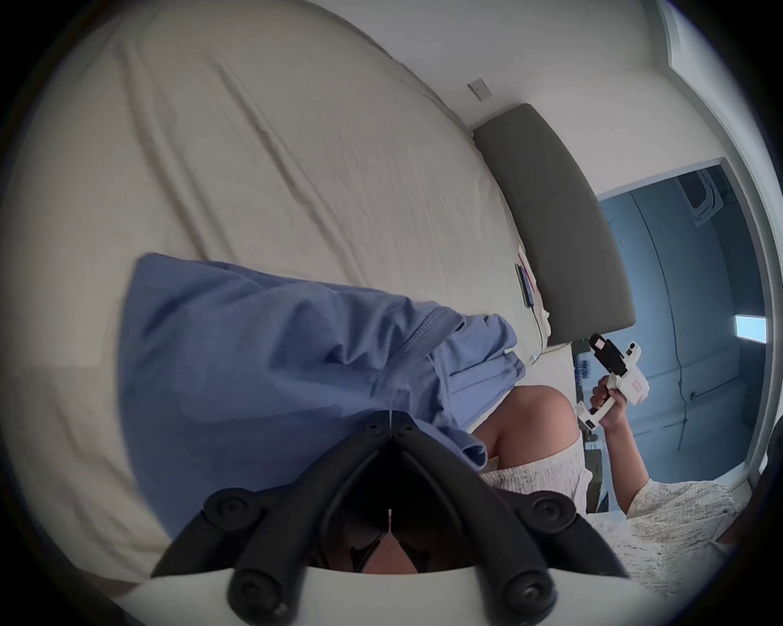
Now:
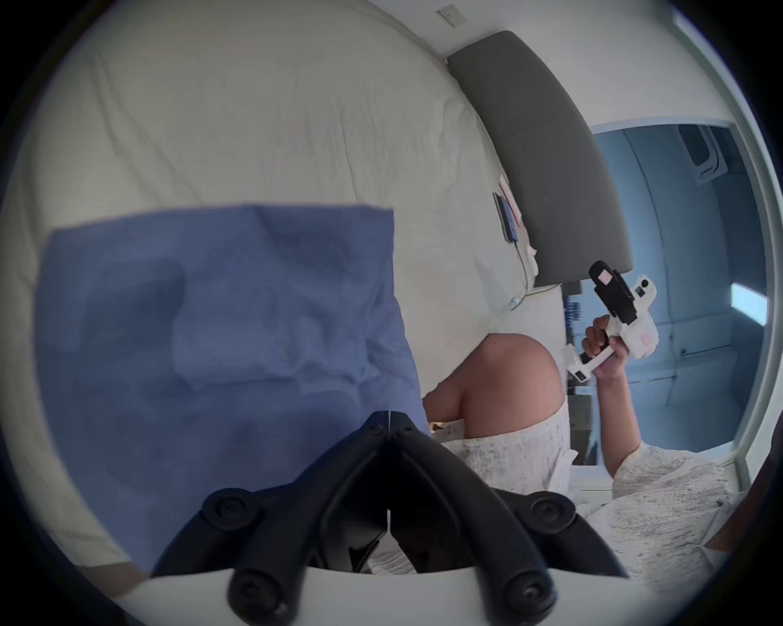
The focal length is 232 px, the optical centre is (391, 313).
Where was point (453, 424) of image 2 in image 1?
[491, 460]
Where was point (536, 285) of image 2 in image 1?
[549, 344]
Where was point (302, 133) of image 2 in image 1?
[410, 221]
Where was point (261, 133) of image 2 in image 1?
[389, 218]
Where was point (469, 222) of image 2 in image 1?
[502, 293]
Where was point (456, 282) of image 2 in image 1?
hidden
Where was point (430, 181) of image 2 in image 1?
[478, 261]
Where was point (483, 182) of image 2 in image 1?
[508, 256]
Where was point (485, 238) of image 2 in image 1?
[512, 305]
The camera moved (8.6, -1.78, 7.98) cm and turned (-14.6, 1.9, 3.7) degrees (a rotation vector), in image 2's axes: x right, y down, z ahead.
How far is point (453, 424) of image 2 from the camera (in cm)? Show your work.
Same point in image 1: (491, 460)
Lens distortion: too large to triangulate
Estimated depth: about 35.9 cm
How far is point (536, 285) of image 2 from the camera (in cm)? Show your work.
Same point in image 1: (549, 344)
Lens distortion: too large to triangulate
Estimated depth: about 91.9 cm
